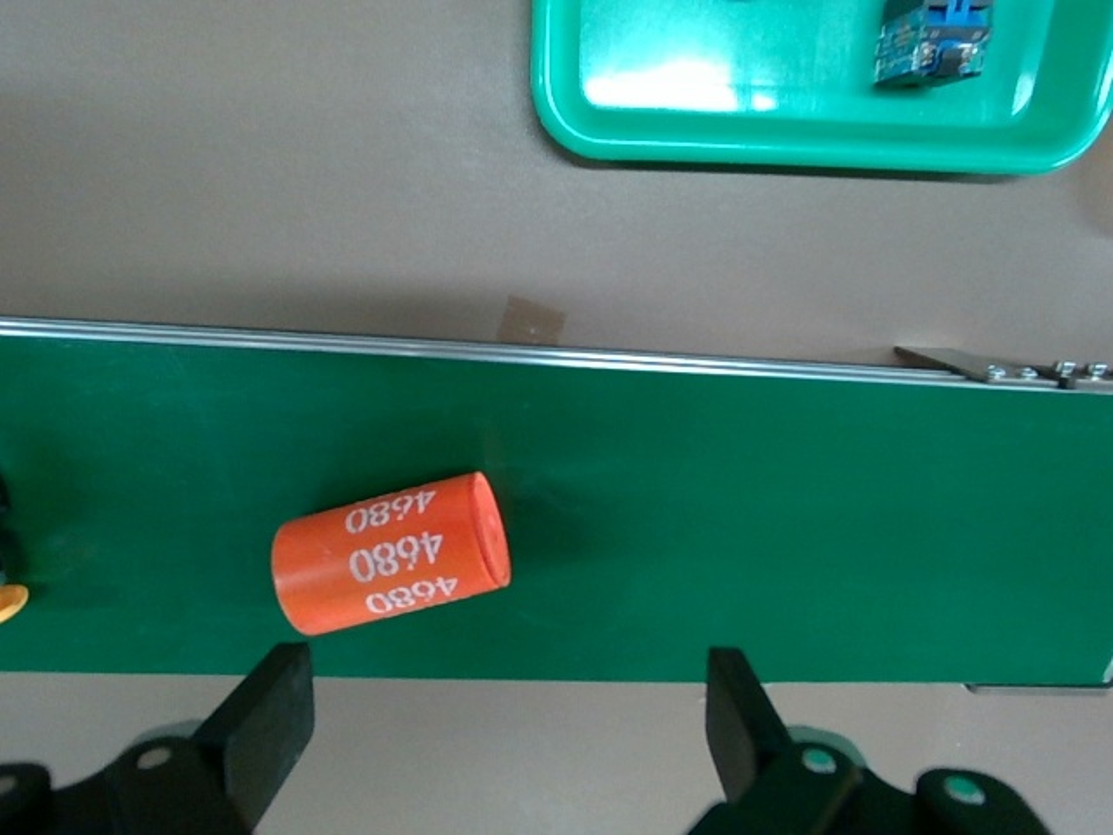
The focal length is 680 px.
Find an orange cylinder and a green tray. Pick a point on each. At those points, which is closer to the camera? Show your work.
Orange cylinder: pixel (414, 548), depth ~ 24.3 cm
Green tray: pixel (762, 82), depth ~ 29.8 cm
Depths: 24.3 < 29.8
Closer to the camera: orange cylinder
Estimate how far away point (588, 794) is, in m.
0.418
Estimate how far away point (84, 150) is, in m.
0.290
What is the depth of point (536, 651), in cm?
30.2
